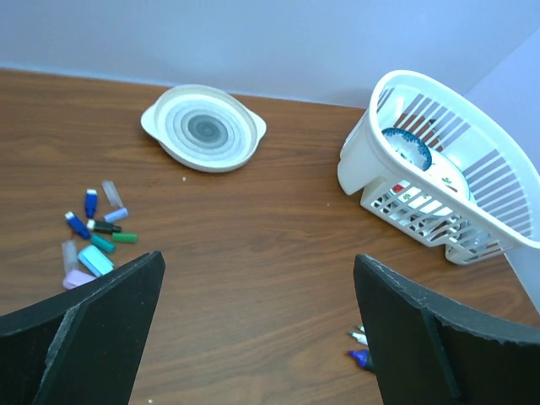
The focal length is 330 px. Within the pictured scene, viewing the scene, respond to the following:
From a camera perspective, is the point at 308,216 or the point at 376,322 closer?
the point at 376,322

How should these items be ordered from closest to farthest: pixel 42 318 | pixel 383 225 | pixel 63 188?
pixel 42 318, pixel 63 188, pixel 383 225

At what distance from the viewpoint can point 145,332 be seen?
12.7cm

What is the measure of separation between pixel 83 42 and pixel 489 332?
63.5cm

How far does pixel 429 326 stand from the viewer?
0.254 ft

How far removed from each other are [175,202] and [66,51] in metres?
0.302

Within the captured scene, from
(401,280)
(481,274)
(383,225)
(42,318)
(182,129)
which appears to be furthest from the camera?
(481,274)

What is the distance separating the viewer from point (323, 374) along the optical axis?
46.0cm

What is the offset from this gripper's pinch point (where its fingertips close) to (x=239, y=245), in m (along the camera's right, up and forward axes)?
(-0.048, -0.037, 0.361)

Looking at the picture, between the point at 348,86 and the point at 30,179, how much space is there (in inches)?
25.41

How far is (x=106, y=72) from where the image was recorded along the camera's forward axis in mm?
568

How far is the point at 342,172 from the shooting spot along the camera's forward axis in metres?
0.638

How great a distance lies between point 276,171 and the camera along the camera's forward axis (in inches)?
24.15

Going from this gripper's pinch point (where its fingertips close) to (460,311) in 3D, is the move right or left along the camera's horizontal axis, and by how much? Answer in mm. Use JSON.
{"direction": "right", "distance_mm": 55}

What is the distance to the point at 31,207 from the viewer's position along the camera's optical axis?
0.420 meters

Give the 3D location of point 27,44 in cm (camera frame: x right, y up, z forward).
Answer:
(-37.7, 24.5, 49.5)

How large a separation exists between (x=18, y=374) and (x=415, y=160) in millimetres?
728

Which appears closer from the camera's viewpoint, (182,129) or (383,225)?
(182,129)

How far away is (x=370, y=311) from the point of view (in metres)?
0.121

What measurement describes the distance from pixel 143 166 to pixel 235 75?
0.898 feet

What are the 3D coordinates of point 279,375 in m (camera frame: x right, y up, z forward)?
(0.006, -0.227, 0.437)

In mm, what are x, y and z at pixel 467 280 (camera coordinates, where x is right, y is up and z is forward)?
(396, -155, 671)

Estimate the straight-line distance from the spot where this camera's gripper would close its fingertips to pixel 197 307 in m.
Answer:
0.326

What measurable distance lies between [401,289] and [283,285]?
41.9cm

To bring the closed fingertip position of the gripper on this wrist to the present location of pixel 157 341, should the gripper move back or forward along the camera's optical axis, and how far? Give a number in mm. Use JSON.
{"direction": "forward", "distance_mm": 252}

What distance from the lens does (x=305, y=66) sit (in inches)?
26.65

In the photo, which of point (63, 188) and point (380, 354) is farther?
point (63, 188)
